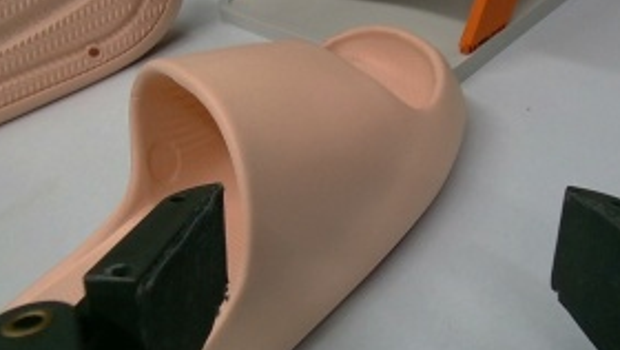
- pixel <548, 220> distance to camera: 182 mm
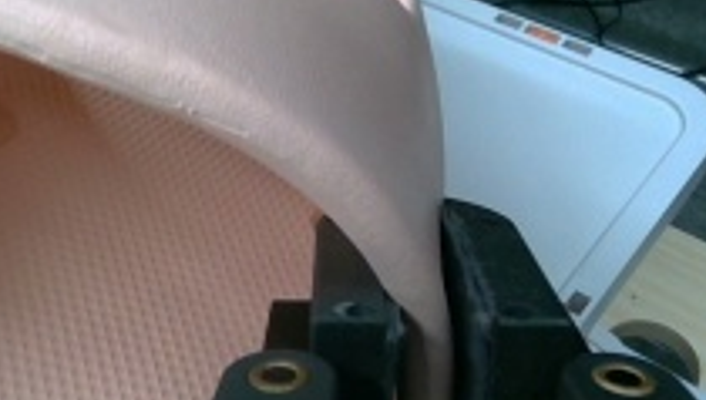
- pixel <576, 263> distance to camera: 193 mm
